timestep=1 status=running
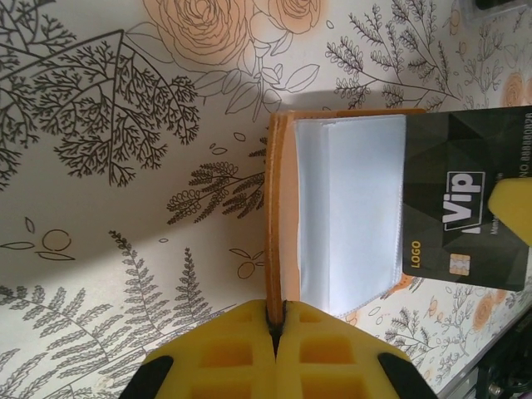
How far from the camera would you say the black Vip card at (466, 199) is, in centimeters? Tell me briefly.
15.1 cm from the camera.
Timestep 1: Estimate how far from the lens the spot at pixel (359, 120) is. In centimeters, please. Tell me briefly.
Somewhere near 13.9 cm.
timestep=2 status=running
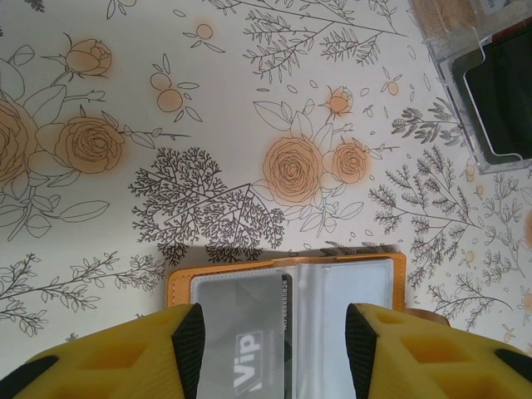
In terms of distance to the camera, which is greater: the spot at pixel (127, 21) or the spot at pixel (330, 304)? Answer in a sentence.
The spot at pixel (330, 304) is the more distant one.
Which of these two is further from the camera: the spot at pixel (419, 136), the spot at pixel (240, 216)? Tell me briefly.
Farther: the spot at pixel (419, 136)
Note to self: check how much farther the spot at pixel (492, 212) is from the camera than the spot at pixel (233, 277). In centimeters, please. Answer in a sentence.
That's about 10.1 cm.
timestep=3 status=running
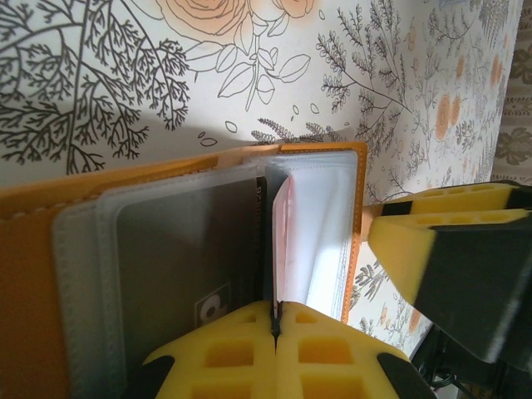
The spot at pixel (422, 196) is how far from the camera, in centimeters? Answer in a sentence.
Its depth is about 18.1 cm.
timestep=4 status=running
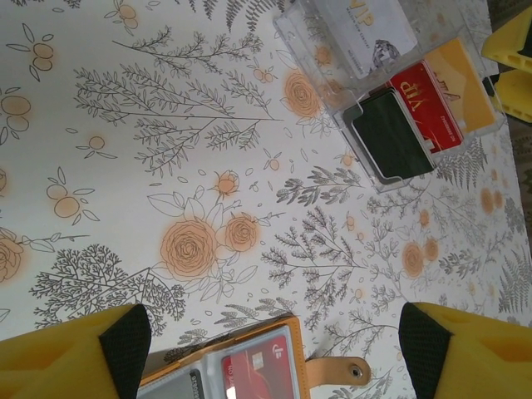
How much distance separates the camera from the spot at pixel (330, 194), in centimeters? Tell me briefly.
Around 30.3 cm.
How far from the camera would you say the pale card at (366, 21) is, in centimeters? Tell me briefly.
Roughly 27.4 cm.
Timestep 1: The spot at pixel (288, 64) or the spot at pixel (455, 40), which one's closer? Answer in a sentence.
The closer one is the spot at pixel (288, 64).
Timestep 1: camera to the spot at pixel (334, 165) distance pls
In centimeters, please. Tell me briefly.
About 13.3 cm.
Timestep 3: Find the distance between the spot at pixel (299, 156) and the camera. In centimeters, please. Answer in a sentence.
It's 12.8 cm away.
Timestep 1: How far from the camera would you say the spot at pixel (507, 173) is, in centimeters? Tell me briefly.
14.0 cm, roughly.
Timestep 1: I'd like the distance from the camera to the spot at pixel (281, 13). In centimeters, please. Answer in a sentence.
The camera is 12.7 cm from the spot at pixel (281, 13).
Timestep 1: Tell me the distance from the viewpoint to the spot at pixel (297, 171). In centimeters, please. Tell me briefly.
Depth: 13.2 cm.
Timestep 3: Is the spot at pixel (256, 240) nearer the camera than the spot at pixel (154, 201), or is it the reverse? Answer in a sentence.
Pretty sure it's the spot at pixel (154, 201).
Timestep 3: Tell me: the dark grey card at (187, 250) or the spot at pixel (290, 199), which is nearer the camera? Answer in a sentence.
The dark grey card at (187, 250) sits closer.
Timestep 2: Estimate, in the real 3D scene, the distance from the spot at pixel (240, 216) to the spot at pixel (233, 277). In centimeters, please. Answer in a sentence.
The distance is about 3.3 cm.
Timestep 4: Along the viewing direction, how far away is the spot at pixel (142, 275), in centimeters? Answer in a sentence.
It's roughly 20.3 cm from the lens.
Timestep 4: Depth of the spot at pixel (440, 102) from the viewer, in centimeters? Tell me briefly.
Around 28.6 cm.
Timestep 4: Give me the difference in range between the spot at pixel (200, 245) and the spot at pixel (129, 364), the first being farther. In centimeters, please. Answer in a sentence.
That's about 14.5 cm.
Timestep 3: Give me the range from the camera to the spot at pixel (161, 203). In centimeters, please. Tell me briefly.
Somewhere near 8.0 cm.
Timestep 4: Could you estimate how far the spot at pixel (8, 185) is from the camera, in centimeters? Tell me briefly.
Estimated at 17.1 cm.
